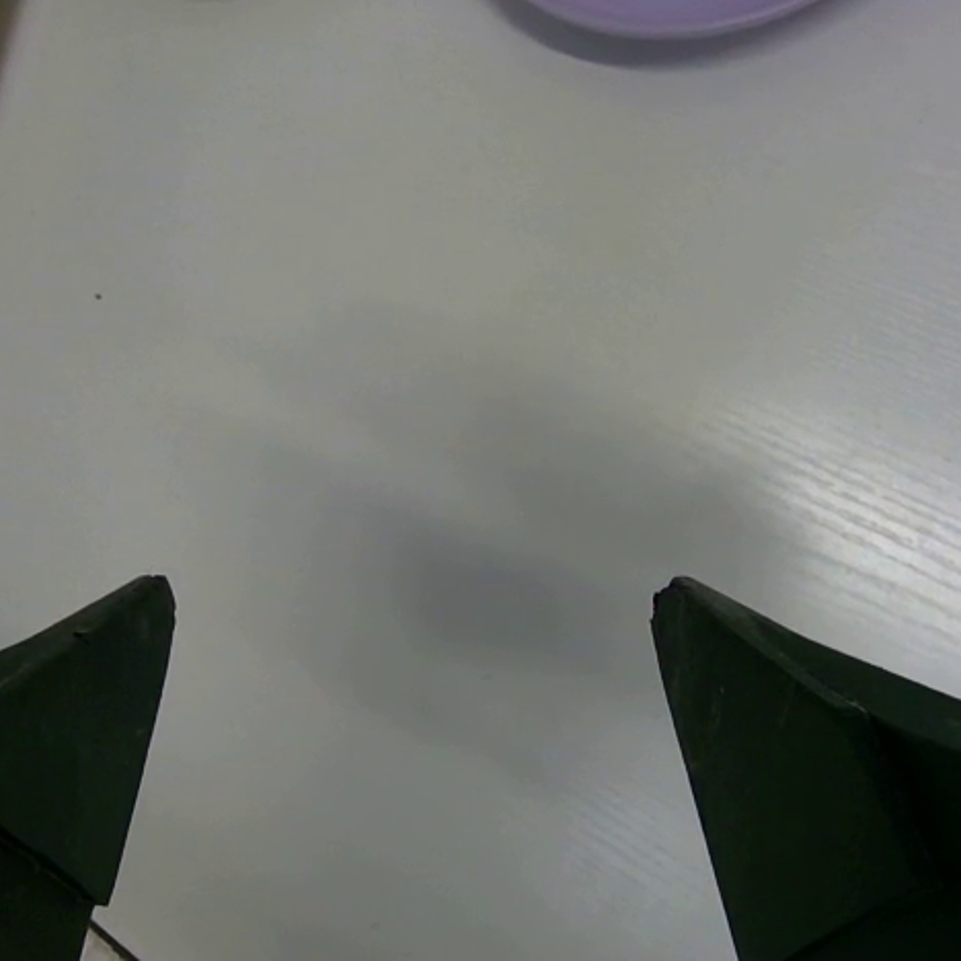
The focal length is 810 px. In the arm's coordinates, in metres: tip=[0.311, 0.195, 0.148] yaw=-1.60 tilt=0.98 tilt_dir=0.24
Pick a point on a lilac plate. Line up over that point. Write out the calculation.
Lilac plate: at (719, 15)
Spot straight below the gripper: (575, 563)
Offset right in the image: about 0.057 m
Offset up in the image: about 0.189 m
Image right, in the arm's axes = (cos(yaw), sin(yaw)) = (cos(-1.60), sin(-1.60)) = (-0.029, -1.000)
Image up, in the arm's axes = (-sin(yaw), cos(yaw)) = (1.000, -0.029)
Move = offset right * image right + offset up * image up = 0.057 * (-0.029, -1.000) + 0.189 * (1.000, -0.029) = (0.187, -0.062) m
Goal = tip + move = (0.311, 0.195) + (0.187, -0.062) = (0.498, 0.133) m
Length of the move = sqrt(0.187^2 + (-0.062)^2) = 0.197 m
Lined up before the move (within 0.02 m)? 0.197 >= 0.02, so no
